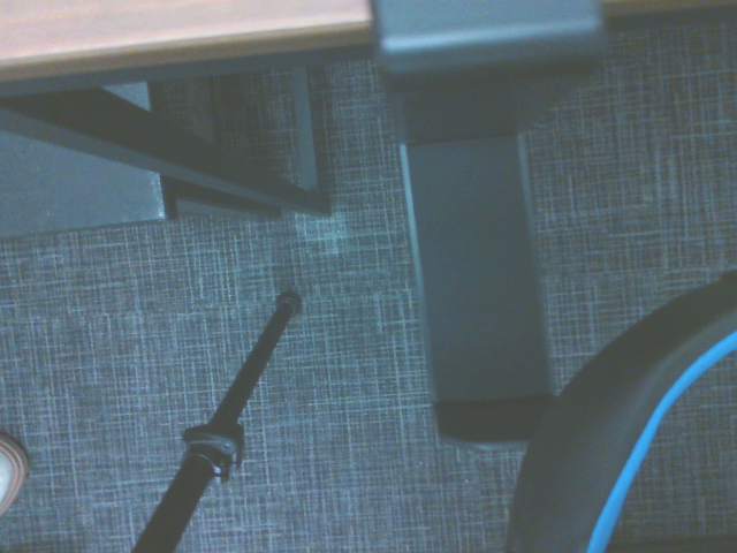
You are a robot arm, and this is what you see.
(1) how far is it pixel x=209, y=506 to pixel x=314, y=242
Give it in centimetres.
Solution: 37.9 cm
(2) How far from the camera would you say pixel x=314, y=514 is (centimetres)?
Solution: 92.7 cm
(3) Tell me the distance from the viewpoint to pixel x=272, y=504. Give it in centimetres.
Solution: 92.9 cm
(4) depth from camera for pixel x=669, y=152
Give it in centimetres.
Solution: 88.6 cm
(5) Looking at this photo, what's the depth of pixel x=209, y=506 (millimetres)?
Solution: 934 mm
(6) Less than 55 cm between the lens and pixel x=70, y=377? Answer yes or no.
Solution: no
